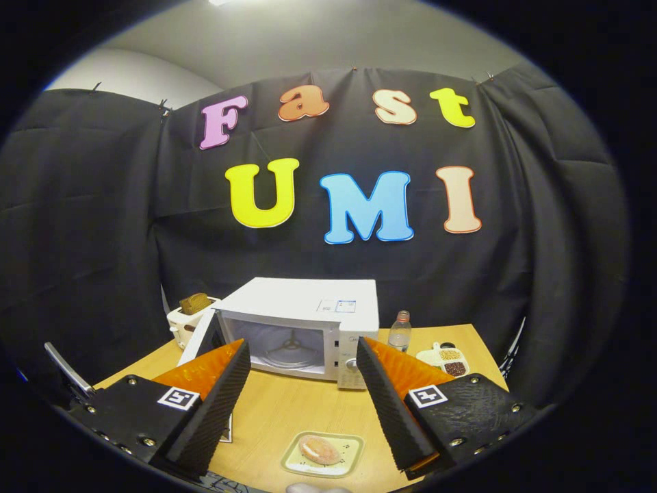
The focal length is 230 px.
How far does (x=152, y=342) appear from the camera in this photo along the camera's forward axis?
79.3cm

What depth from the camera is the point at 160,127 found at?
786 mm

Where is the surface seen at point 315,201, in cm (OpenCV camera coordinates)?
(-4.6, -19.7, 83.1)

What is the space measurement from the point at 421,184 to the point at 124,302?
5.012ft

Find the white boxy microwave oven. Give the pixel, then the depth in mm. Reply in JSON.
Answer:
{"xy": [301, 325], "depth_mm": 445}

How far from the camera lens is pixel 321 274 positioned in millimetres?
862

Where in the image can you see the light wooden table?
[280, 418]

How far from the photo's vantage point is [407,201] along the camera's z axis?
782mm

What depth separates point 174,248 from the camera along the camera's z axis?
2.910ft

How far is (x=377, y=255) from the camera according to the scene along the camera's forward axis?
82.4cm

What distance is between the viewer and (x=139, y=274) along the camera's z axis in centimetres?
76.7

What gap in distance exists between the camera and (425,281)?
79.9 cm

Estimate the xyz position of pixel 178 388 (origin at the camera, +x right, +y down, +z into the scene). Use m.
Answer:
(-0.062, 0.070, 0.058)

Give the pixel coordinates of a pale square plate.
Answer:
(293,460)

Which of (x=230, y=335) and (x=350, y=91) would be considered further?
(x=350, y=91)

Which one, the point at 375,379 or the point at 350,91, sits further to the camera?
the point at 350,91

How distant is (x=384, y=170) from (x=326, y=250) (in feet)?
1.384

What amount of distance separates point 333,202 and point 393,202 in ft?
0.748

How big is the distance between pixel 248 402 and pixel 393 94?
1361 millimetres

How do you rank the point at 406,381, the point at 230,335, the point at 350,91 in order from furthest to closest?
the point at 350,91 > the point at 230,335 > the point at 406,381

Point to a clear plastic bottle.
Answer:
(400, 331)
